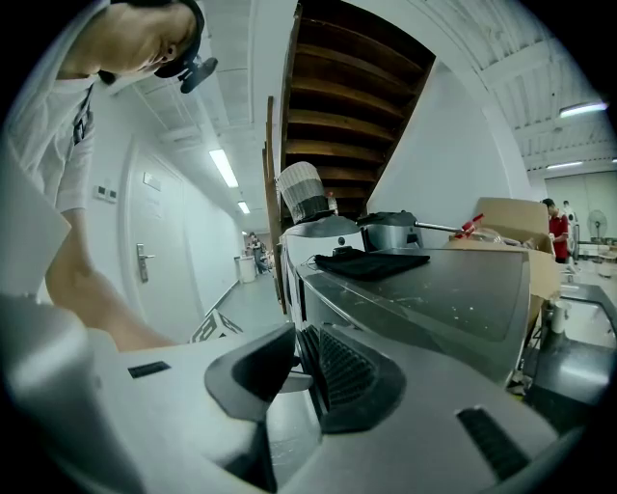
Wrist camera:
How far is the spot at pixel 232,271 from me, looking through this camera? Report lengths in cm. A rough figure will do. Number only. 363
Not the pixel distance, the real one: how far is the spot at pixel 216,140 from the spot at pixel 255,223? Report lengths in cm. A rough figure will do. Number only. 276
When you look at this photo, can you tell me which of the two, the spot at pixel 185,326 or the spot at pixel 255,223, is positioned farther away from the camera that took it? spot at pixel 255,223
Estimate how far from the lens the spot at pixel 216,140 is. Report lengths in cm. A rough figure will do. Number only. 133
